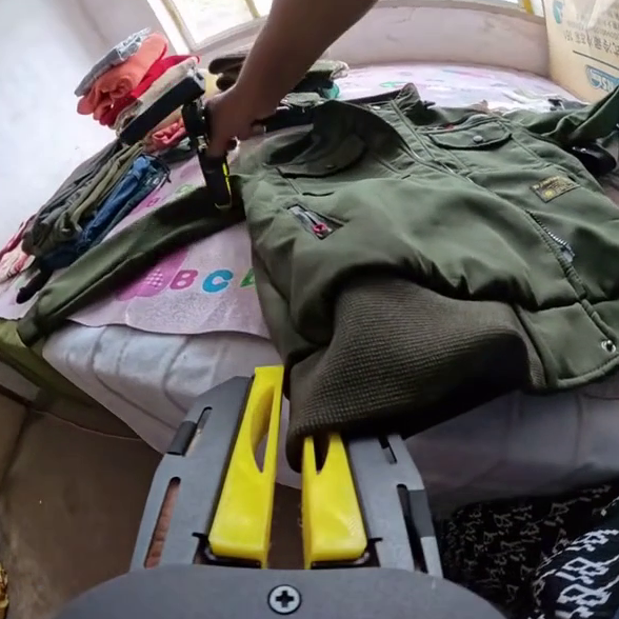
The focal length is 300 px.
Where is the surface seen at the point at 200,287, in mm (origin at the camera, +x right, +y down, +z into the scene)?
(-162, -37, 431)

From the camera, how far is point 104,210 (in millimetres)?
741

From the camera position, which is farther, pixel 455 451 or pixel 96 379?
pixel 96 379

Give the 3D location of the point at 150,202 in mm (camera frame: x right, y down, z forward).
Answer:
(-473, -350, 817)

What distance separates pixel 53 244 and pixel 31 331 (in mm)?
358

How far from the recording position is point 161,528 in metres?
0.053

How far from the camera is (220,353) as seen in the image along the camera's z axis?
1.108 ft

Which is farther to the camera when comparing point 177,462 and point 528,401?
point 528,401

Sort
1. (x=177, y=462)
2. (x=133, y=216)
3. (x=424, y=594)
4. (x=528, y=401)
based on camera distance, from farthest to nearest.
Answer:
(x=133, y=216) → (x=528, y=401) → (x=177, y=462) → (x=424, y=594)

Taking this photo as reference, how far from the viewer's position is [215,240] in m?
0.513

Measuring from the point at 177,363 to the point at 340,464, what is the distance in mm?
326

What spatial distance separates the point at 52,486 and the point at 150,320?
143.6 centimetres

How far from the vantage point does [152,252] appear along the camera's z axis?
20.39 inches

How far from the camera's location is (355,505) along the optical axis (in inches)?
2.52

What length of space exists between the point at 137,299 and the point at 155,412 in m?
0.191

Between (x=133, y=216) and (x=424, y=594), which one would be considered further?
(x=133, y=216)

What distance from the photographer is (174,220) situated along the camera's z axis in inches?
21.89

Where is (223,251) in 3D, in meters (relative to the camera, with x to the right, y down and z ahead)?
(-0.140, -0.101, 0.483)

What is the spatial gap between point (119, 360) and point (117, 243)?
0.980ft

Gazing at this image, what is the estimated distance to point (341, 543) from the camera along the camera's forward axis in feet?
0.176

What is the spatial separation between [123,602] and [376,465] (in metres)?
0.073

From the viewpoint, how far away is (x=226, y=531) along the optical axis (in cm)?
5.4

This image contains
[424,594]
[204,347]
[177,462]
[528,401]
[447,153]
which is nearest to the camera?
[424,594]
